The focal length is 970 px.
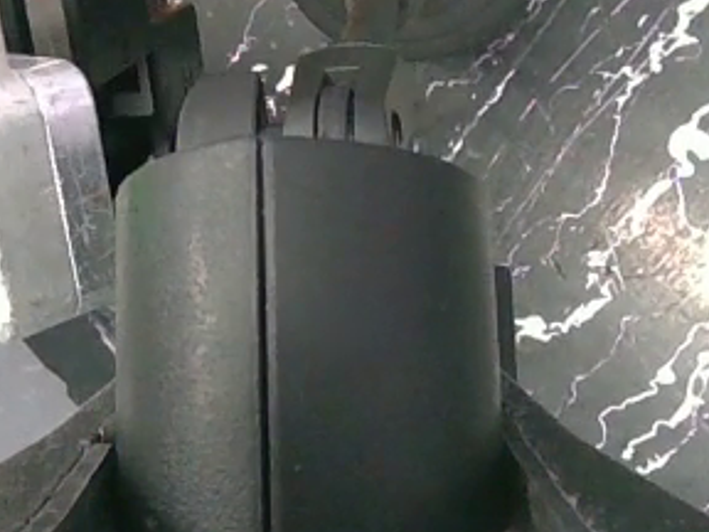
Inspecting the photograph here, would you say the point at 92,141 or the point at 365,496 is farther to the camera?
the point at 92,141

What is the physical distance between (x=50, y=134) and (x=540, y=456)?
0.289 feet

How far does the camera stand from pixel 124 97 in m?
0.235

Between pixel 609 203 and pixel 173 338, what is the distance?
1.038 feet

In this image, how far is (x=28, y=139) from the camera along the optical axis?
0.468 feet

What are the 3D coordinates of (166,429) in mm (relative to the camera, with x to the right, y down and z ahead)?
(-19, 17, 98)

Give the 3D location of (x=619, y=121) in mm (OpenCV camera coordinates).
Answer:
(104, -57, 383)

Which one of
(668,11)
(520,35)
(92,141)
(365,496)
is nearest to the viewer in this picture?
(365,496)

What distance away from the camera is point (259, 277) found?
97 millimetres

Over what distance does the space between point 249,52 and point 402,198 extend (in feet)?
1.236

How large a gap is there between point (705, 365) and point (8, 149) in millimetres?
312

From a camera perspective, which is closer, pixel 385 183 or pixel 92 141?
pixel 385 183

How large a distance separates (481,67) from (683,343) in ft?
0.456

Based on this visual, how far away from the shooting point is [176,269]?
3.96 inches

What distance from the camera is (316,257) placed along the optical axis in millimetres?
98

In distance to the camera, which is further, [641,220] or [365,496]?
[641,220]

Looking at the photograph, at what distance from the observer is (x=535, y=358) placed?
418mm

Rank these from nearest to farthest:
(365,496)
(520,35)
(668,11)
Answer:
(365,496) → (668,11) → (520,35)

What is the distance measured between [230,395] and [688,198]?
0.315 m

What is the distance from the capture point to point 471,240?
0.109m

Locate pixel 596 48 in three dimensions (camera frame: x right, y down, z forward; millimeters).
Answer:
(95, -86, 381)

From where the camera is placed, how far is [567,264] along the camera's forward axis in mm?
404

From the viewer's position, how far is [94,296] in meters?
0.157
